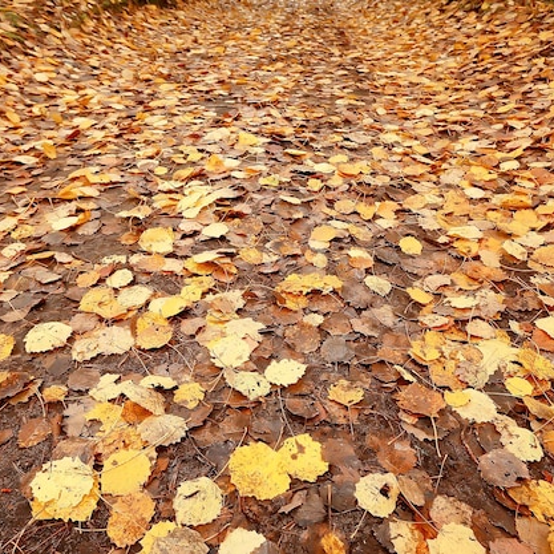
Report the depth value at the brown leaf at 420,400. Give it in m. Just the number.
0.488

